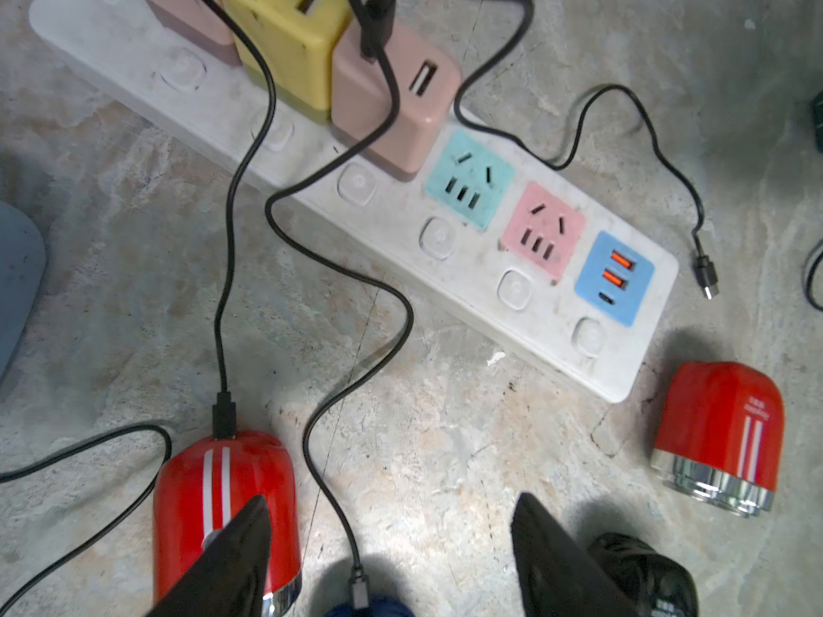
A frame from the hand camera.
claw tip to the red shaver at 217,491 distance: 3.2 inches
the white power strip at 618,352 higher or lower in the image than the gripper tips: higher
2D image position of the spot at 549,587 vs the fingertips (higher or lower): lower
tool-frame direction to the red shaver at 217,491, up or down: down
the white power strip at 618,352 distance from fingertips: 5.3 inches
